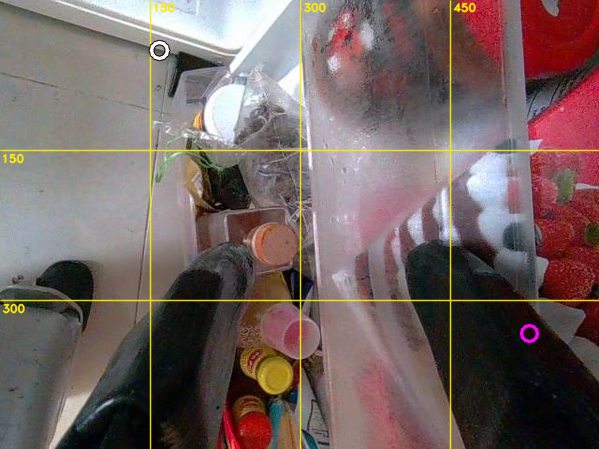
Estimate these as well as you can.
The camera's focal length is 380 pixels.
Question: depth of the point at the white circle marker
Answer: about 0.58 metres

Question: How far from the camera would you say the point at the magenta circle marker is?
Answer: about 0.06 metres

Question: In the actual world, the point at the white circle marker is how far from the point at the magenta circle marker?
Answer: about 0.64 metres

